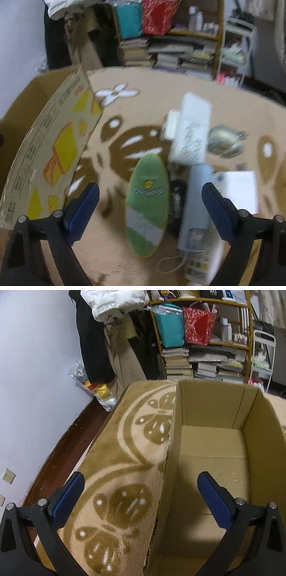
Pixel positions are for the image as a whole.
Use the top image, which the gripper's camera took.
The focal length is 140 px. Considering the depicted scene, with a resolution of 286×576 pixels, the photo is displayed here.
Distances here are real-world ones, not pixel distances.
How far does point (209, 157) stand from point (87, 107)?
22.0 cm

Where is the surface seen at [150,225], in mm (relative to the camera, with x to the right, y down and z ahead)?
(9, 106, 163)

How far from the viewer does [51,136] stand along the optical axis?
0.160m

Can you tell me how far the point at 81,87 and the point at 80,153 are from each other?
0.113 metres

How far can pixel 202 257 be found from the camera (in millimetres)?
113

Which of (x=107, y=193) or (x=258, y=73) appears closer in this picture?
(x=107, y=193)

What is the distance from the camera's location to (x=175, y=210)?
171 millimetres

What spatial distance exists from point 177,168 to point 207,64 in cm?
92.6

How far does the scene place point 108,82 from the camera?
0.362 m

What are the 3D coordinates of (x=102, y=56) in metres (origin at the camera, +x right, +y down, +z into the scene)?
(-0.319, -0.656, 0.908)

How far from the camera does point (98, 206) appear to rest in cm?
18.7

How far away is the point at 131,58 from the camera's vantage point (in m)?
0.910

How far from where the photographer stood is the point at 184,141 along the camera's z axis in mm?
191

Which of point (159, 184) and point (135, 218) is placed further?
point (159, 184)

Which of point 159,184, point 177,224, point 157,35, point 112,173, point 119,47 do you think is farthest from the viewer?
point 119,47

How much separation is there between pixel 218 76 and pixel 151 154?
942mm

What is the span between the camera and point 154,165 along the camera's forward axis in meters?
0.209
